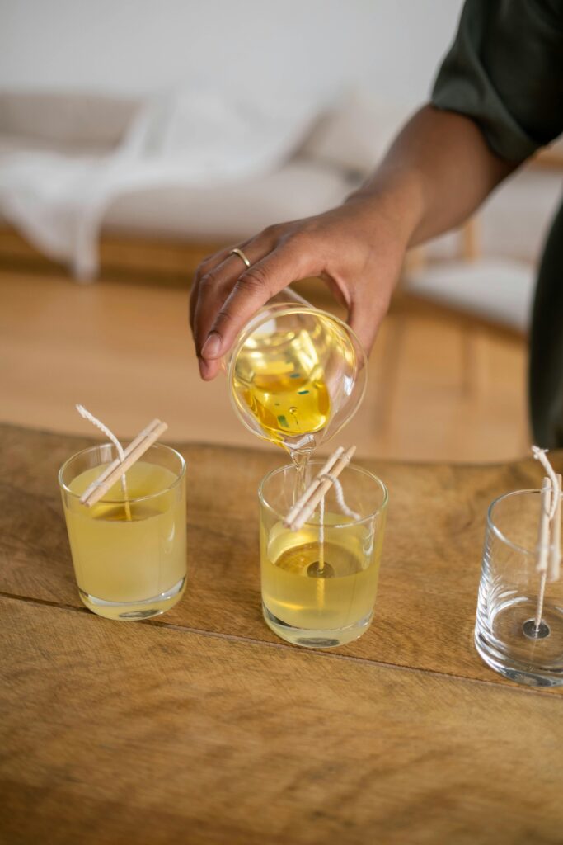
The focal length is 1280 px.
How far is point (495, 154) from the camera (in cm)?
95.1
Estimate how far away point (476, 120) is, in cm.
93.5
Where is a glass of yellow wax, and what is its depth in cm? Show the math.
Pixel: (324, 567)
Endpoints: (312, 646), (322, 462)
Size in pixels = √((322 - 312)² + (646 - 462)²) = 184 px
Real size ≈ 10.0 cm
Distance from the camera = focal length × real size / size in pixels = 1280 × 10.0 / 184 = 69.6 cm
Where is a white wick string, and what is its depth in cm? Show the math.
Pixel: (109, 436)
Endpoints: (82, 405), (129, 497)
Size in pixels = √((129 - 82)² + (497 - 405)²) = 103 px
Real size ≈ 5.8 cm
Distance from the camera = focal length × real size / size in pixels = 1280 × 5.8 / 103 = 72.1 cm
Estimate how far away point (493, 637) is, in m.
0.69
